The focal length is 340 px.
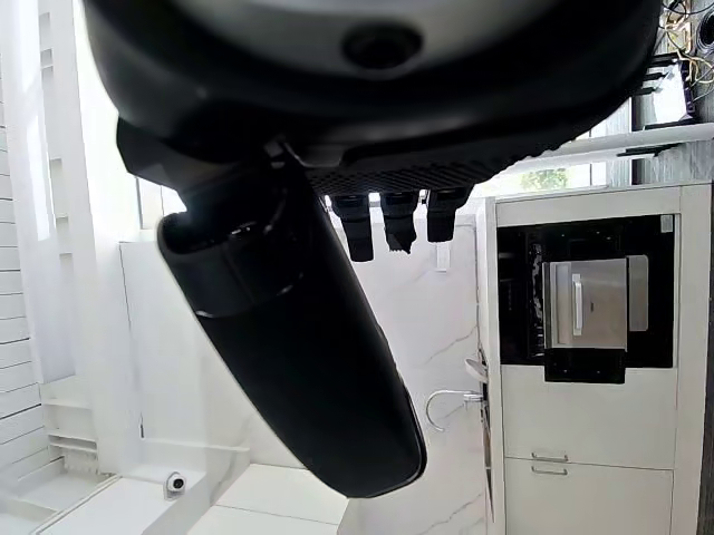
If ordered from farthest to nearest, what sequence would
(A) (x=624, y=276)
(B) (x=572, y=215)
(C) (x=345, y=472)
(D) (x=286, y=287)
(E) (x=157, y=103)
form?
(B) (x=572, y=215), (A) (x=624, y=276), (C) (x=345, y=472), (D) (x=286, y=287), (E) (x=157, y=103)

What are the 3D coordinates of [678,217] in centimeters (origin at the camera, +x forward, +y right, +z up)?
(114.9, 110.0, 21.0)

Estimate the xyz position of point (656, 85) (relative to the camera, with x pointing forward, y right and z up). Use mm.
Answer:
(1340, 1202, 780)

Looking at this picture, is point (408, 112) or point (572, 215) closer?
point (408, 112)

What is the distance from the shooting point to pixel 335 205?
14.2 centimetres

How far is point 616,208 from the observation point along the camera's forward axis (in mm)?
1193

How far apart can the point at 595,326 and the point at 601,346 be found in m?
0.067

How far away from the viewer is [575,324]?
41.76 inches

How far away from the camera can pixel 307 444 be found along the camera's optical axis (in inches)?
3.63

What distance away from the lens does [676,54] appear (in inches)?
47.34

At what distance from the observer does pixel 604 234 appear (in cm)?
104.2

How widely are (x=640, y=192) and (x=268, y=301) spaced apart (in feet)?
4.971

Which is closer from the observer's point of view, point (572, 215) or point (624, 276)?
point (624, 276)

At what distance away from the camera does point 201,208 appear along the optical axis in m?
0.068

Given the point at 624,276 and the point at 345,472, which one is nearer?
the point at 345,472

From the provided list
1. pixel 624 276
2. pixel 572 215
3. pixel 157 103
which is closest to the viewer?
pixel 157 103

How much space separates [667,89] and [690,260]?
0.675 meters

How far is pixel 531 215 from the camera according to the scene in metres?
1.277

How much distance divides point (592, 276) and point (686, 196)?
49.7cm

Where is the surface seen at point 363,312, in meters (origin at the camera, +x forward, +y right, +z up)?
(0.089, 0.002, -0.009)

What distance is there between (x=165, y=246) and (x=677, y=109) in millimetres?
1784

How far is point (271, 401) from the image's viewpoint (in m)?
0.085
